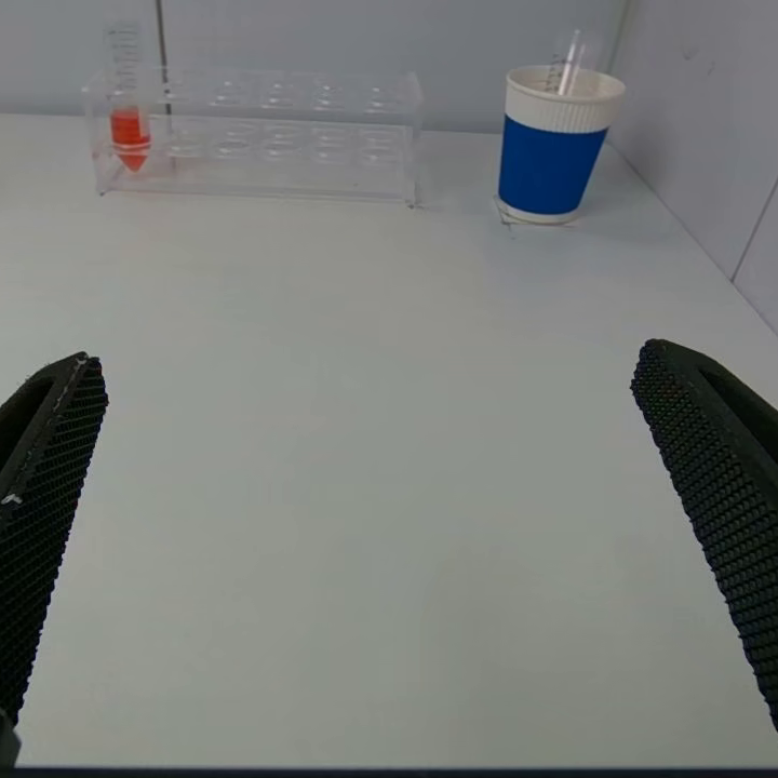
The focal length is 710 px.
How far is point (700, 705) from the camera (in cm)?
22.4
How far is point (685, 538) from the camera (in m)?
0.278
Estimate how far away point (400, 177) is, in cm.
53.4
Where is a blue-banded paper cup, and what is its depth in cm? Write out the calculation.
Pixel: (557, 122)
Edges: (555, 223), (564, 95)
Apparent span = sqrt((564 - 555)^2 + (223 - 95)^2) = 128 px
Actual span: about 8.9 cm
Distance = focal length * actual span / apparent span = 710 * 8.9 / 128 = 49.4 cm
